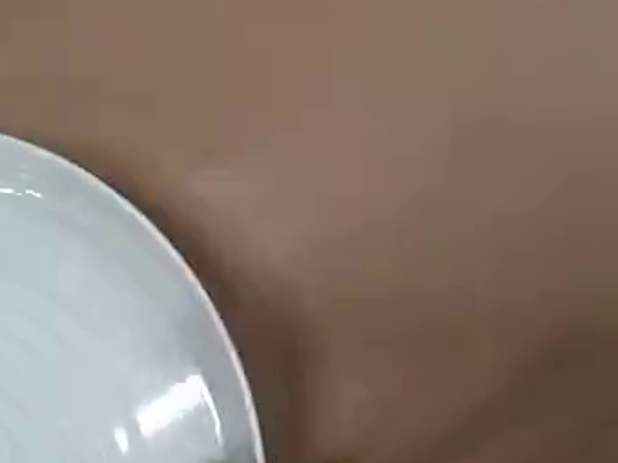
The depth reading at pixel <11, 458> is 17.9 centimeters.
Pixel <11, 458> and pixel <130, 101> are 10.0 centimeters apart.
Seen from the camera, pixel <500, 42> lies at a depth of 18.5 centimeters.
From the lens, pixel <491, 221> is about 18.0 centimeters away.
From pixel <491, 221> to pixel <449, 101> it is 3.3 centimeters.
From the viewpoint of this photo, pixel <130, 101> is 19.3 centimeters away.
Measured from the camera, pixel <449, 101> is 18.4 centimeters away.
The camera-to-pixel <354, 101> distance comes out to 18.6 centimeters.
